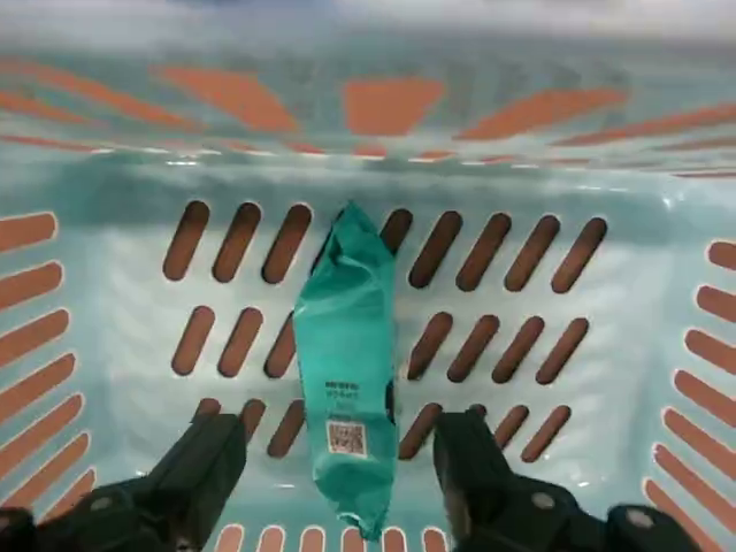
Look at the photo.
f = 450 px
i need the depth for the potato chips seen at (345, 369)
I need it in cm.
16.3 cm
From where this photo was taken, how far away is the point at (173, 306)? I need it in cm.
20.2 cm
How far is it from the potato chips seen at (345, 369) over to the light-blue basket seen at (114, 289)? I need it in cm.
11.5 cm
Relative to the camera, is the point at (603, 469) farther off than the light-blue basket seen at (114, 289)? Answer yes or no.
Yes
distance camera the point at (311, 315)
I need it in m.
0.159 m
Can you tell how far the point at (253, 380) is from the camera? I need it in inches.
8.4 in
